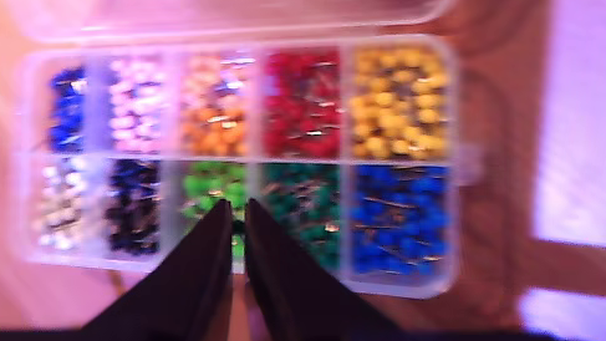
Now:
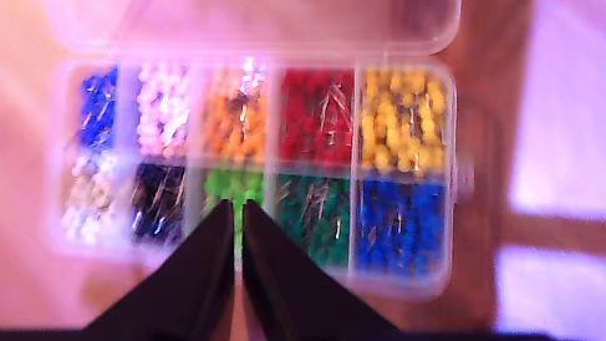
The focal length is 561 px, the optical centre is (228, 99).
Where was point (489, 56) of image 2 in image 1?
[493, 23]
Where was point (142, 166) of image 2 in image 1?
[118, 162]
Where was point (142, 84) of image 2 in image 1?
[114, 73]
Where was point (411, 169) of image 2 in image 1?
[409, 151]
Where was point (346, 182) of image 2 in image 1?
[338, 169]
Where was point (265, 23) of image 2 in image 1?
[245, 1]
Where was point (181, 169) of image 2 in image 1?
[159, 164]
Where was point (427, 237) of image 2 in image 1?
[430, 225]
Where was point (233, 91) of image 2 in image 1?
[212, 77]
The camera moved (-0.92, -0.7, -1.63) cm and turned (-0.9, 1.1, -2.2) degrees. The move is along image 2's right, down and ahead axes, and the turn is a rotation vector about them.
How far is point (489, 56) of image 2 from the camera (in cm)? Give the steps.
In image 1: (493, 23)
Lens distortion: small
Corrected for the turn = (493, 23) rotated by (0.9, -1.1, 2.2) degrees = (483, 25)
Parallax in y = 25 − 56 = -31 px
Pixels from centre = 25 − 99 = -74 px
Depth = (focal length × move down − pixels from centre × move ahead) ÷ parallax = (561 × (-0.7) − (-74) × (-1.63)) ÷ (-31) = (-392.7 − 120.62) ÷ (-31) = -513.32 ÷ (-31) = 16.6 cm
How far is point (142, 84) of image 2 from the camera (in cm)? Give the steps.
In image 1: (114, 73)
Lens distortion: small
Corrected for the turn = (114, 73) rotated by (0.9, -1.1, 2.2) degrees = (104, 59)
Parallax in x = 104 − 142 = -38 px
Pixels from centre = 104 − 228 = -124 px
Depth = (focal length × move right − pixels from centre × move ahead) ÷ parallax = (561 × (-0.92) − (-124) × (-1.63)) ÷ (-38) = (-516.12 − 202.12) ÷ (-38) = -718.24 ÷ (-38) = 18.9 cm
